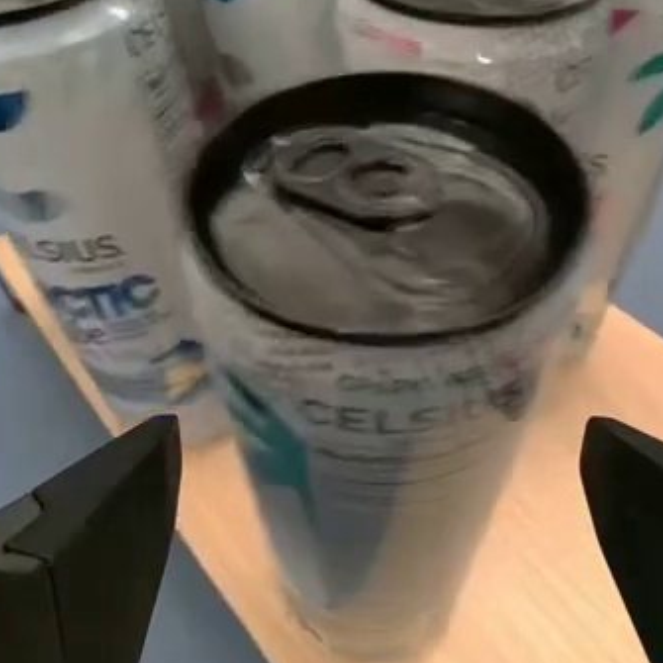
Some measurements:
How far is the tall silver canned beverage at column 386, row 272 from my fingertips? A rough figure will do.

4cm.

